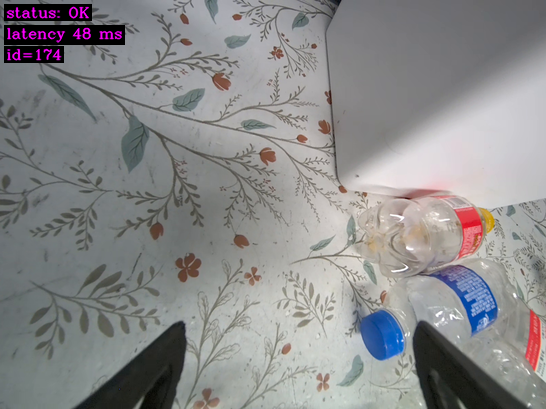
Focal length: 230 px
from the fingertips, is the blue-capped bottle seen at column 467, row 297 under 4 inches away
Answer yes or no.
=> No
